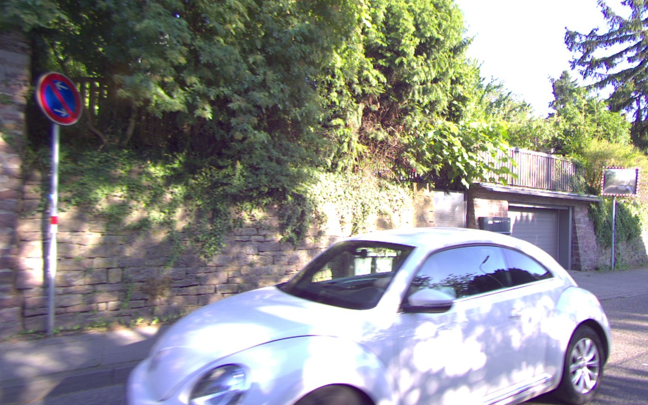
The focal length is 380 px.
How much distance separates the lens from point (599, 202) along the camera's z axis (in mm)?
12448

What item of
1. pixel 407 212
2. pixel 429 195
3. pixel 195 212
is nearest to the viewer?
pixel 195 212

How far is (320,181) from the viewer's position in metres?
7.35

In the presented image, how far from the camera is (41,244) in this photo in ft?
16.5

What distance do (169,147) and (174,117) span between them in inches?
42.1

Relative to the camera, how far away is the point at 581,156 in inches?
520

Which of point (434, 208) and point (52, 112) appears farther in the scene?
point (434, 208)

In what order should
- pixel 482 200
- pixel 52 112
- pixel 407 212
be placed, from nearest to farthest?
pixel 52 112
pixel 407 212
pixel 482 200

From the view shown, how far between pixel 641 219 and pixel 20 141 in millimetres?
19214

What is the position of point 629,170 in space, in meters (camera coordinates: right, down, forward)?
(10.27, -1.03, 12.33)

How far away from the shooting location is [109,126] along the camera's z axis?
5.85 m

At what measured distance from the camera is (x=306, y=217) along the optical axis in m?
6.75

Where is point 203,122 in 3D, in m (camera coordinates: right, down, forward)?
(-1.72, -1.09, 5.68)

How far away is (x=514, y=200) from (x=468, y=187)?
6.96ft

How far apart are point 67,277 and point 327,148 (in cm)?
450

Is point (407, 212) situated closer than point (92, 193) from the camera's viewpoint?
No

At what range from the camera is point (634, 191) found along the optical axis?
14.1 m

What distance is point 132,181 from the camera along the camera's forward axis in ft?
18.4

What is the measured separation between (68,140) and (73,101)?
68cm

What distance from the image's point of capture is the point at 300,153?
6559 millimetres

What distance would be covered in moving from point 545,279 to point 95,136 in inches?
239

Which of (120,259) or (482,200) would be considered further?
(482,200)

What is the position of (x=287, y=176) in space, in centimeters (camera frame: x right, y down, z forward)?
(-61, -41, 654)
